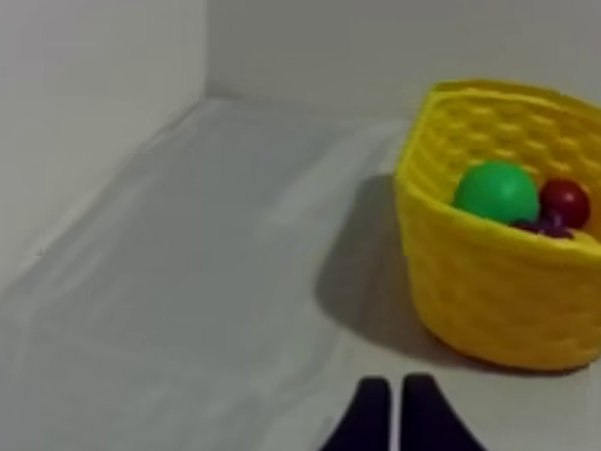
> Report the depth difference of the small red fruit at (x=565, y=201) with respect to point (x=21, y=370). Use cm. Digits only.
8.9
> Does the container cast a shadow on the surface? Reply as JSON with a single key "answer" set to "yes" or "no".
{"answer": "yes"}
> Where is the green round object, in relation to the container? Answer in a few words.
Inside the yellow basket
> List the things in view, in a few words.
Basket, green and red round objects, dark purple object, gripper fingers, pale surface, walls
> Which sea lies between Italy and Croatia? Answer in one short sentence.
The Adriatic Sea lies between Italy and Croatia.
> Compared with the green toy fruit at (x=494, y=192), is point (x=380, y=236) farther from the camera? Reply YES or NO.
YES.
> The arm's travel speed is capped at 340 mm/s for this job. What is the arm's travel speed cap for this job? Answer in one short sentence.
The arm's travel speed is capped at 340 mm/s.
